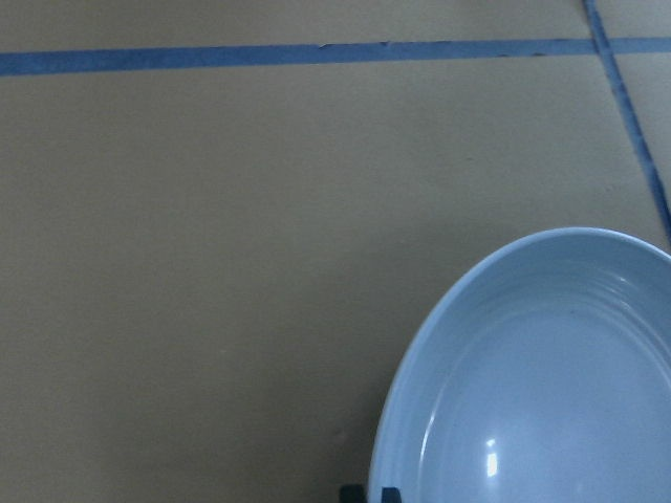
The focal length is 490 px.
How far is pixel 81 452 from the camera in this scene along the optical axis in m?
0.16

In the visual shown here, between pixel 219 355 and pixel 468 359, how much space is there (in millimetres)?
95

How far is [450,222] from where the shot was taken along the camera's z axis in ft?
0.71

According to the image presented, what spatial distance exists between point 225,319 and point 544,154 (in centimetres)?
17.3

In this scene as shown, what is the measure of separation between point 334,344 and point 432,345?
37 millimetres

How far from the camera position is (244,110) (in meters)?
0.20

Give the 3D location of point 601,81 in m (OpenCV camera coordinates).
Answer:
(0.145, -0.095, 0.267)

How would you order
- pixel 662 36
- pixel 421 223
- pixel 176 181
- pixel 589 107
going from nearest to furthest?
pixel 176 181 < pixel 421 223 < pixel 589 107 < pixel 662 36

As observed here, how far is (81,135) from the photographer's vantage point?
18.2 centimetres

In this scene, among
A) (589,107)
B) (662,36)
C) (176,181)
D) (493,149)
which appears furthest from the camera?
(662,36)

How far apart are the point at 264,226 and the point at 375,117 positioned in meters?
0.07

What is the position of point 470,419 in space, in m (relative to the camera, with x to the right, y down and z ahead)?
(0.052, 0.064, 0.188)

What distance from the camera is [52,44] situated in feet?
0.61

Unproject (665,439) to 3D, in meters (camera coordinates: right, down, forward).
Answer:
(0.143, 0.081, 0.211)

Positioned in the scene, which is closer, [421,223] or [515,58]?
[421,223]

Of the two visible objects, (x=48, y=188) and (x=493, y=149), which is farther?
(x=493, y=149)

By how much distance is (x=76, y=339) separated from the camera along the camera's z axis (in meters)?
0.17

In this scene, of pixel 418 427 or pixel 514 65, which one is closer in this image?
pixel 418 427

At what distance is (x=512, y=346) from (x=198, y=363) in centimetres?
12.3

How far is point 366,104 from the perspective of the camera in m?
0.22

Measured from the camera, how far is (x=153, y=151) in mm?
188

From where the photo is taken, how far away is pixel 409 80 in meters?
0.23

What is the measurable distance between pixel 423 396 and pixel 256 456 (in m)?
0.06
